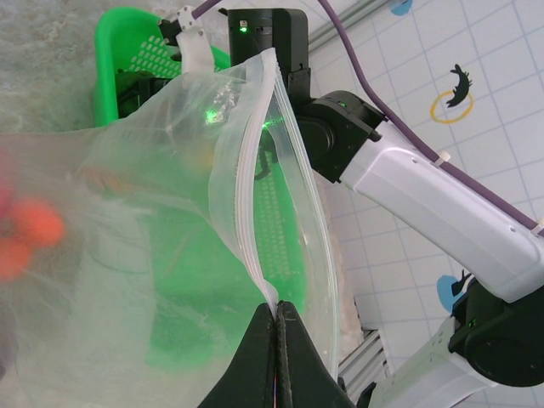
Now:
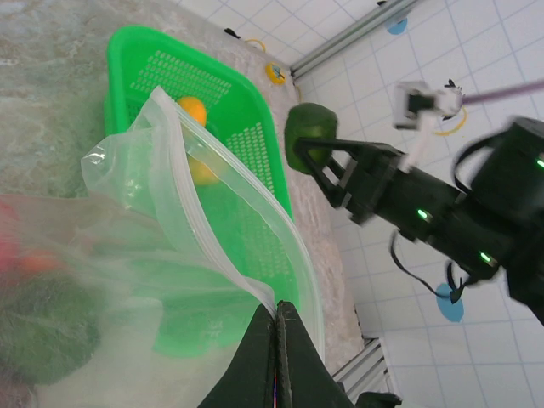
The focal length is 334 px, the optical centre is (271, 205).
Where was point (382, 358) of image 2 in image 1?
[381, 349]
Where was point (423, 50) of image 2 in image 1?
[429, 33]
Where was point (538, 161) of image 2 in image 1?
moved
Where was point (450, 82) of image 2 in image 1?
[456, 66]
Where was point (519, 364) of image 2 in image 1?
hidden
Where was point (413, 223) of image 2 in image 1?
moved
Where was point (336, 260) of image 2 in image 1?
[335, 252]
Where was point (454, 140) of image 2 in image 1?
[459, 128]
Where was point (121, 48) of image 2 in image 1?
[106, 31]
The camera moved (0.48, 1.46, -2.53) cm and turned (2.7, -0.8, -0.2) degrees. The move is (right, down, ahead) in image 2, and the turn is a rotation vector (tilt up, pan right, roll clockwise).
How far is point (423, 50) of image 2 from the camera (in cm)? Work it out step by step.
Same point in image 1: (429, 33)
Lens distortion: small
With the camera's turn undone = (429, 33) rotated by (-2.7, 0.8, 0.2) degrees = (432, 52)
Shift in x = 432 − 423 = 9 px, too small to triangulate
Depth ≈ 73.7 cm
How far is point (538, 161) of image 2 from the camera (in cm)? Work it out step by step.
Same point in image 1: it moved, so can't triangulate
Depth ≈ 22.7 cm
